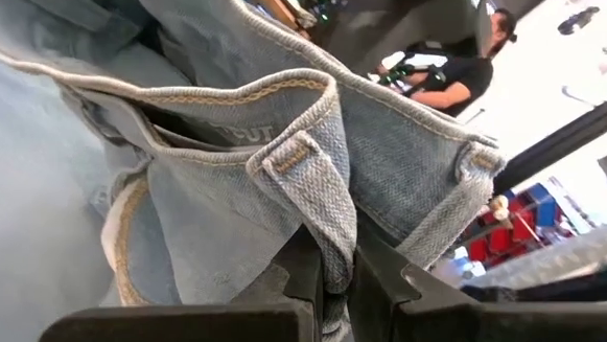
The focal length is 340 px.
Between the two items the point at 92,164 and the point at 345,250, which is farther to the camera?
the point at 92,164

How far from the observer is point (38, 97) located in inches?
12.68

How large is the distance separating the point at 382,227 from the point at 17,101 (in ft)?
1.16

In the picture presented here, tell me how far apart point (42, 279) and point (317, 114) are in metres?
0.25

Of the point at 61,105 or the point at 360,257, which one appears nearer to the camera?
the point at 360,257

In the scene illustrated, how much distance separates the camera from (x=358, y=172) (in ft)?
0.38

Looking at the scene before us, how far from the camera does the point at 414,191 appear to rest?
0.11 m

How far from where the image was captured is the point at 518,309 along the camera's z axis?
0.114 ft

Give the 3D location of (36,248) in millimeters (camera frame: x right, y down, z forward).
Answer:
(-196, 57, 243)

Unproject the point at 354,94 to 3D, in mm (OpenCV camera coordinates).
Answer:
(16, -24, 107)

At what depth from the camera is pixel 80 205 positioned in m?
0.29

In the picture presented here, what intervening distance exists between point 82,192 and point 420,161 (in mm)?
303

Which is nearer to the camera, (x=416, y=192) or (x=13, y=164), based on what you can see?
(x=416, y=192)

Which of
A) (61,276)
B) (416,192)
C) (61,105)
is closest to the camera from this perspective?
(416,192)

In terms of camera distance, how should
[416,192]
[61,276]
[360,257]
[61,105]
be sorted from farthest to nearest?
[61,105] → [61,276] → [416,192] → [360,257]

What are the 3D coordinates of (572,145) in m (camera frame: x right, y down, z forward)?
(0.436, -0.041, 0.547)

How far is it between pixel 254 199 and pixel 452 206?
0.06 meters

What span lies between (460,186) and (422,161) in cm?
1.3

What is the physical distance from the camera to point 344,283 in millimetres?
86

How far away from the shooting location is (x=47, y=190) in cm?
27.4

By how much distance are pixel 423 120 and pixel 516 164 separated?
579 millimetres

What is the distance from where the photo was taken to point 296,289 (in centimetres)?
6.2

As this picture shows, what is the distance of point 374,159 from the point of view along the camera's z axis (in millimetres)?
112
